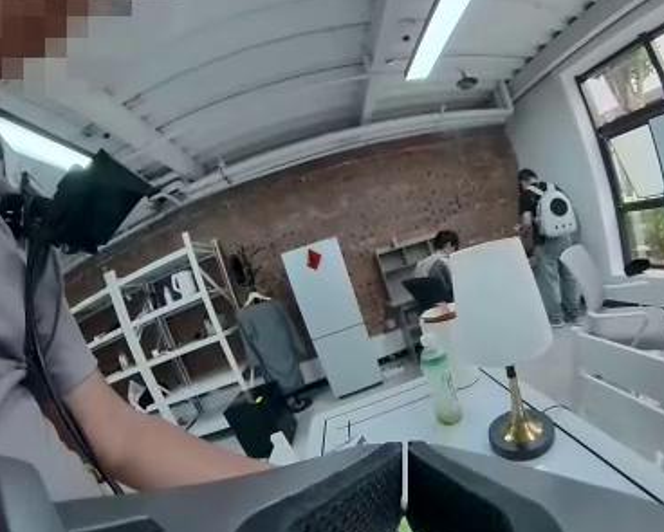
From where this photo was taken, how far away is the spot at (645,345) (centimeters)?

Around 74.3 centimeters.

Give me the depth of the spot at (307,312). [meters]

Around 2.569 meters.

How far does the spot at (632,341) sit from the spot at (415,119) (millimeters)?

Around 2815 millimeters.

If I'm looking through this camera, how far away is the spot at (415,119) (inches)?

Around 108.2 inches.

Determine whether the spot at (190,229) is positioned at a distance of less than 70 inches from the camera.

No.

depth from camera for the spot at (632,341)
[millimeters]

Around 742 millimeters.

